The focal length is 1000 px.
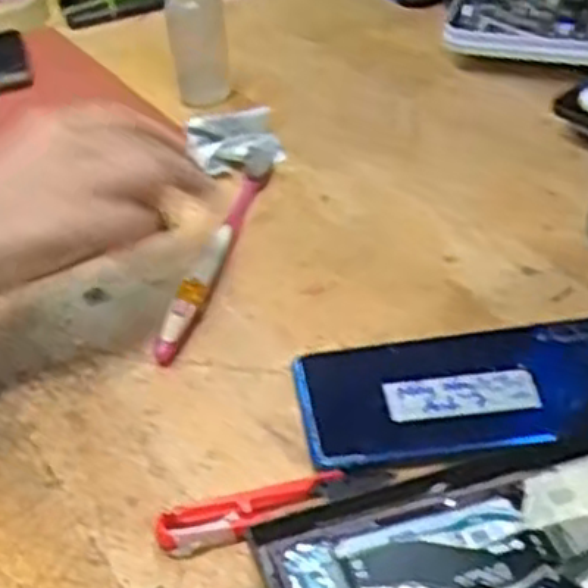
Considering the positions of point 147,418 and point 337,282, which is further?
point 337,282

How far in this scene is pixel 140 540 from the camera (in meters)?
0.398

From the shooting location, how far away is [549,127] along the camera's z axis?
2.010 ft

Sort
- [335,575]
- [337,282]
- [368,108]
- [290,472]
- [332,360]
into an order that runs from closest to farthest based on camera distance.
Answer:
[335,575] → [290,472] → [332,360] → [337,282] → [368,108]

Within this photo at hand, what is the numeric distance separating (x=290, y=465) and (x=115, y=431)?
0.082 metres

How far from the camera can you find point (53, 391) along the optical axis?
0.468 metres

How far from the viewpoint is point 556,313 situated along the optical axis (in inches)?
19.39

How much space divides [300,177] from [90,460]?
23.5 centimetres

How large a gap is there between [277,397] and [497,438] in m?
0.100

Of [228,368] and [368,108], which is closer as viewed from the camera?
[228,368]

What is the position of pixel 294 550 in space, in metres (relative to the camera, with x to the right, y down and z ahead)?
(0.000, 0.097, 0.371)

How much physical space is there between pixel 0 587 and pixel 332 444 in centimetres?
15.1

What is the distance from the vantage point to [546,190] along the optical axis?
1.884 ft

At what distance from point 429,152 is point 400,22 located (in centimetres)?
15.2

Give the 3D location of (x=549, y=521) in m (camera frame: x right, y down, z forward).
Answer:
(0.096, 0.086, 0.378)

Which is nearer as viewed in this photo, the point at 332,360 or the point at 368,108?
the point at 332,360

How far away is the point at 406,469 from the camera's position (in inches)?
16.37

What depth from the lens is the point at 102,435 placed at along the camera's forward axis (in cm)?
44.4

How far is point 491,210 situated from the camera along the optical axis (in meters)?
0.562

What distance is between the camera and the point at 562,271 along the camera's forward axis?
518mm

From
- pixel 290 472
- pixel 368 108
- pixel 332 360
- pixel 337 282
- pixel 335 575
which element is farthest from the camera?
pixel 368 108

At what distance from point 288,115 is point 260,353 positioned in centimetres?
21.1

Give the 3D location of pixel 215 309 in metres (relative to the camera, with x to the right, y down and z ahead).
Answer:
(-0.040, 0.008, 0.511)
